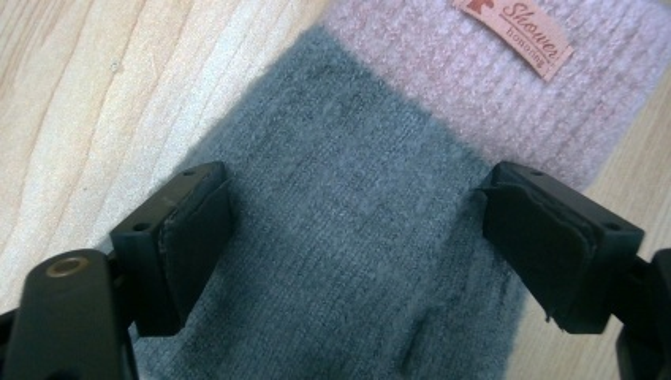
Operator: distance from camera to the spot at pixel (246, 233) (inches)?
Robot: 3.7 in
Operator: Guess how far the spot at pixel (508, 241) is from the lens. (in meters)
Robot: 0.082 m
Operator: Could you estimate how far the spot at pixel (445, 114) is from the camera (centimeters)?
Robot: 9.5 cm
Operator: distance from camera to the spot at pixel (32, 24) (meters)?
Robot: 0.113 m
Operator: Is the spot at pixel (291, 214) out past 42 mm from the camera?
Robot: yes
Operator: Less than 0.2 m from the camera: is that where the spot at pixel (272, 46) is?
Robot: yes
